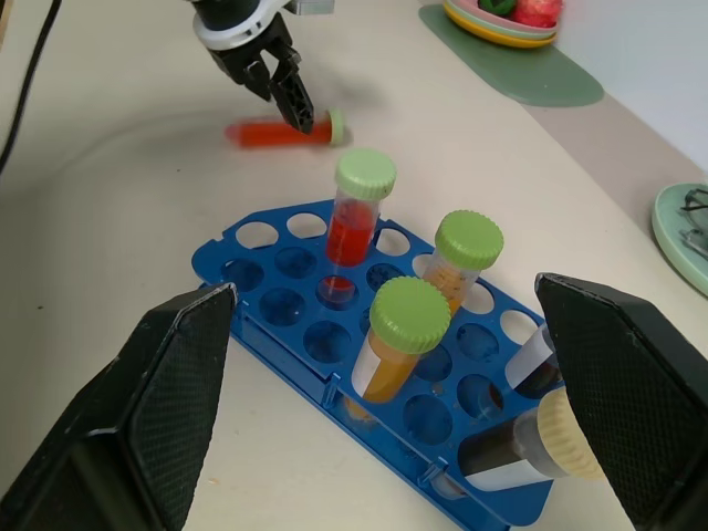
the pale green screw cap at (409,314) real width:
0.033 m
